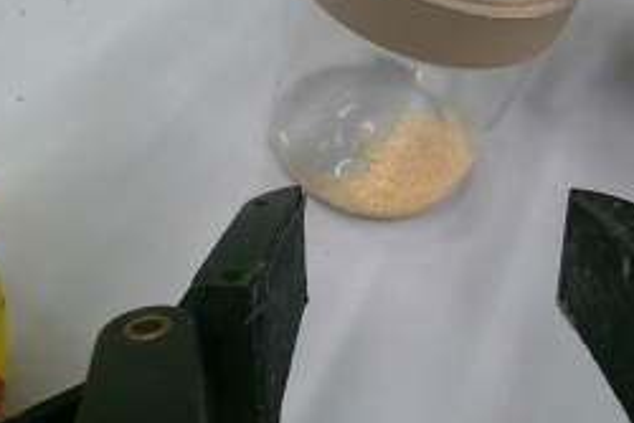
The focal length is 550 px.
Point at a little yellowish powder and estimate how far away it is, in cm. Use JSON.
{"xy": [414, 163], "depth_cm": 18.5}
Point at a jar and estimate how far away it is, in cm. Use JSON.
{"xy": [429, 3], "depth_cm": 13.3}
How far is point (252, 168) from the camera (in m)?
0.20
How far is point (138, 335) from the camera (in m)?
0.07
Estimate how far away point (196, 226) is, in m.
0.18
